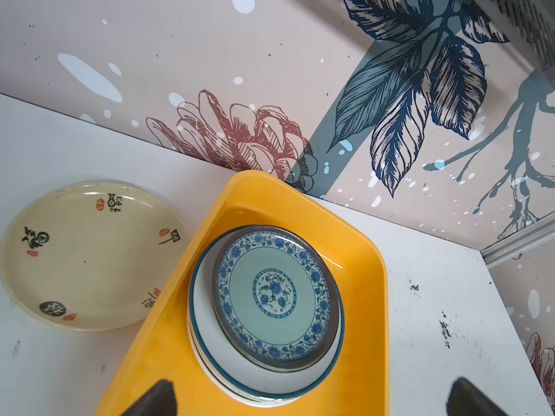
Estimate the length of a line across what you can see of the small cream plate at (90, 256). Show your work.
Actual size ≈ 14.9 cm
Edge pixels: (55, 326), (121, 183)
Size in the image = √((121 - 55)² + (326 - 183)²) = 157 px
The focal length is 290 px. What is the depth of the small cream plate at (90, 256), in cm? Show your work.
Depth = focal length · actual size / size in the image = 290 · 14.9 / 157 = 27.5 cm
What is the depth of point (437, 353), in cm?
49.5
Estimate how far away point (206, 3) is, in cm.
29.6
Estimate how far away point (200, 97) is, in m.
0.370
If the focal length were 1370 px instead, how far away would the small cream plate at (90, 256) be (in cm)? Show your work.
Depth = focal length · actual size / size in the image = 1370 · 14.9 / 157 = 130.0 cm
